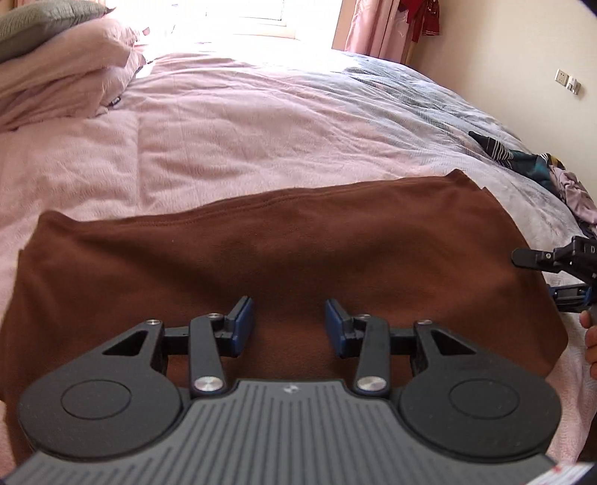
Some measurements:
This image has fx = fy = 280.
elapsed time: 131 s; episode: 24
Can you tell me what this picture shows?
A gripper's camera looks over a brown piece of cloth laid out on a bed with pink bedding, with pillows at the upper left and part of another gripper and a hand at the right edge.
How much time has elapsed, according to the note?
The elapsed time is 131 s.
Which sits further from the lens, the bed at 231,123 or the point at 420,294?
The bed at 231,123
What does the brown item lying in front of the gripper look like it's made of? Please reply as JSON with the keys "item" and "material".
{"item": "brown item", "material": "fabric"}
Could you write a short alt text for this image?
Brown cloth spread on a pink bed, seen from behind a dark gripper with two jaws.
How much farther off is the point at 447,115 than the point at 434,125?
108 mm
